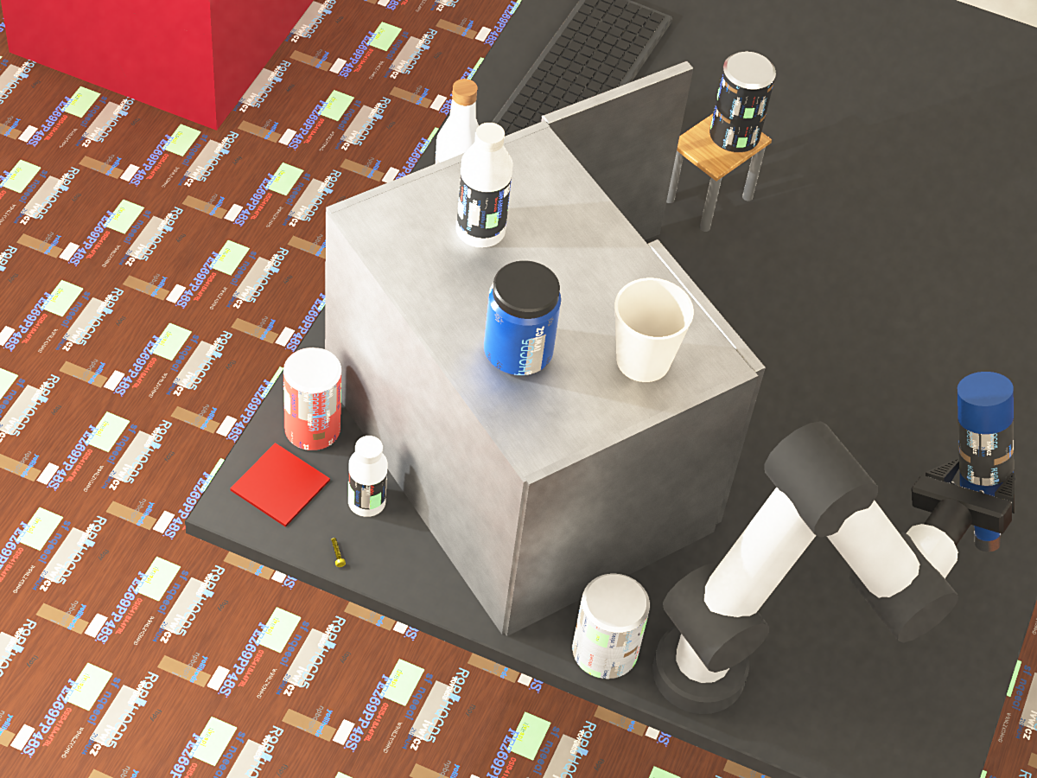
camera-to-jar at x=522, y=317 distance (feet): 6.8
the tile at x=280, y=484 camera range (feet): 7.8
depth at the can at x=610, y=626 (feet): 7.2
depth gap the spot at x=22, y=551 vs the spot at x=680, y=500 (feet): 2.8
